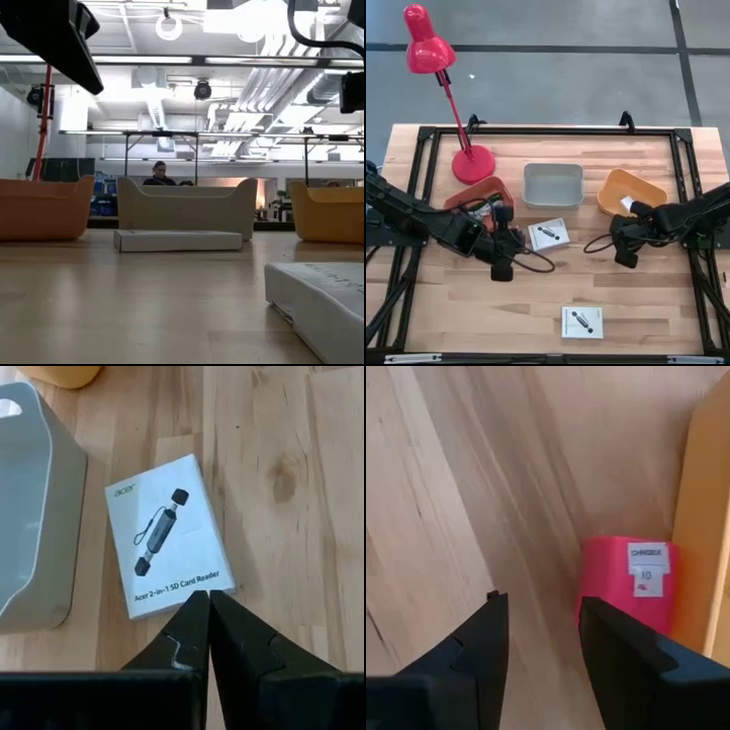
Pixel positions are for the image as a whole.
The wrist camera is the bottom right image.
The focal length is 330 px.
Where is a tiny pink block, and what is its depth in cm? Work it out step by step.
Pixel: (629, 584)
Edges: (580, 578), (676, 588)
Span in pixels = sqrt((676 - 580)**2 + (588 - 578)**2) = 97 px
Physical span ~ 3.9 cm
Depth = focal length * physical span / span in pixels = 330 * 3.9 / 97 = 13.3 cm
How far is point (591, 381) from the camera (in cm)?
15.0
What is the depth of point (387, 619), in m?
0.14
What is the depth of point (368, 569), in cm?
14.3
